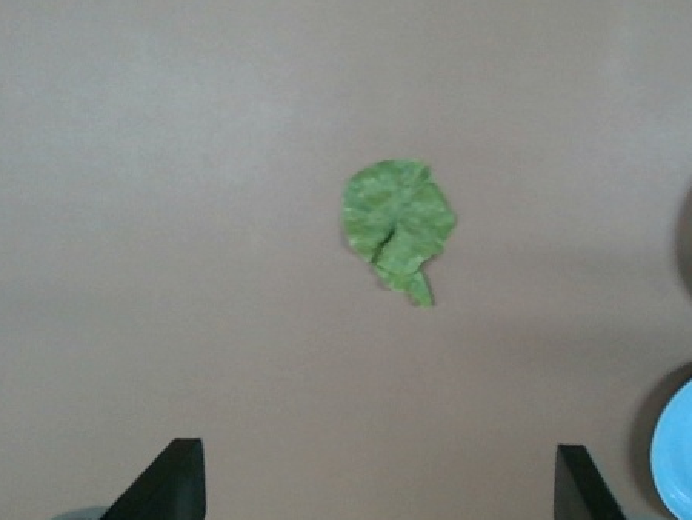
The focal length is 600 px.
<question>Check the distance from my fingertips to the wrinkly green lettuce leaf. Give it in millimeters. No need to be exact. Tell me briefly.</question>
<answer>roughly 438 millimeters</answer>
